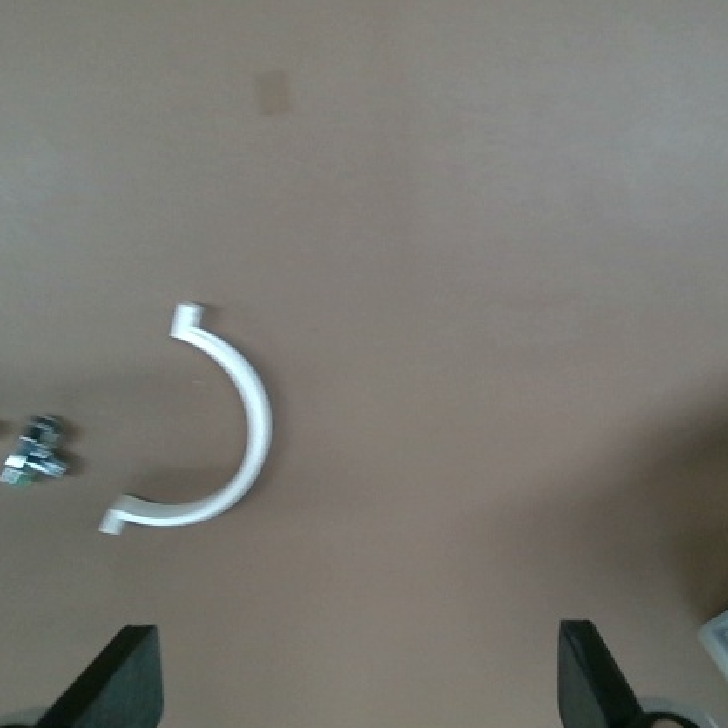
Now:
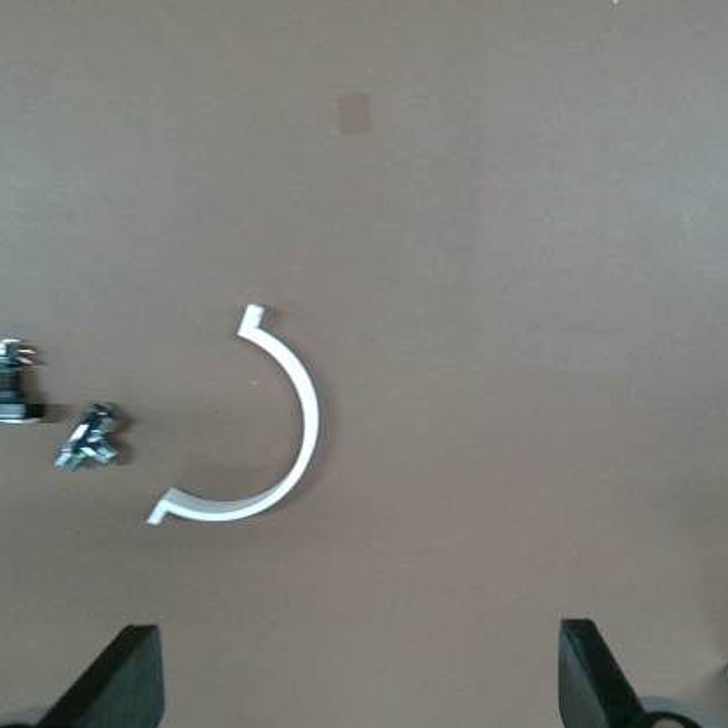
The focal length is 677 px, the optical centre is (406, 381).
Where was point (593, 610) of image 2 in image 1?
[560, 582]
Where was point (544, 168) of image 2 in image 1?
[477, 137]
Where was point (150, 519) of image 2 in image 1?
[106, 529]
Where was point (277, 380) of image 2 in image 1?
[220, 378]
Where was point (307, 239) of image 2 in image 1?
[236, 231]
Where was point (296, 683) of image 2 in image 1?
[271, 675]
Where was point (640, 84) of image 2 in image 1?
[572, 40]
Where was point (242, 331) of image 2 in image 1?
[177, 332]
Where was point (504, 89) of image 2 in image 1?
[429, 56]
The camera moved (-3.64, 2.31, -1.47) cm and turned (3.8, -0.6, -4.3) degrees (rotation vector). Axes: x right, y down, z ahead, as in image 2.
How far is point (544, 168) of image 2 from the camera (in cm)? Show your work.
In image 1: (477, 137)
Lens distortion: small
Without the rotation = (477, 137) rotated by (-3.8, 0.6, 4.3) degrees = (499, 192)
Disparity in x = 499 − 544 = -45 px
Pixels from centre = 499 − 406 = 93 px
Depth = (focal length × move right − pixels from centre × move ahead) ÷ disparity = (677 × (-3.64) − 93 × (-1.47)) ÷ (-45) = (-2464.28 − (-136.71)) ÷ (-45) = -2327.57 ÷ (-45) = 51.7 cm
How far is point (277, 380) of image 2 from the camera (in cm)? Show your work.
In image 1: (220, 378)
Lens distortion: small
Without the rotation = (220, 378) rotated by (-3.8, 0.6, 4.3) degrees = (226, 409)
Disparity in x = 226 − 277 = -51 px
Pixels from centre = 226 − 406 = -180 px
Depth = (focal length × move right − pixels from centre × move ahead) ÷ disparity = (677 × (-3.64) − (-180) × (-1.47)) ÷ (-51) = (-2464.28 − 264.6) ÷ (-51) = -2728.88 ÷ (-51) = 53.5 cm
